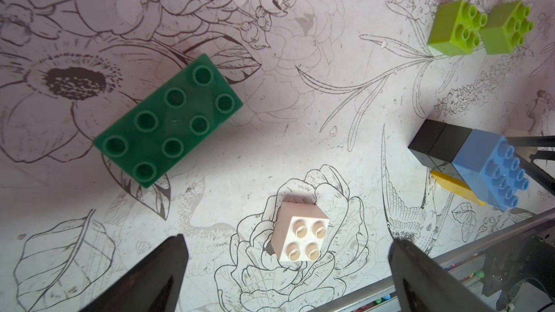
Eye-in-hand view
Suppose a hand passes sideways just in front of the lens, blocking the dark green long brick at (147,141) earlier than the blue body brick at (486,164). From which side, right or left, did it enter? Left
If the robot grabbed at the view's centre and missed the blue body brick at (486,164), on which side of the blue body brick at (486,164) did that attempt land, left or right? Left
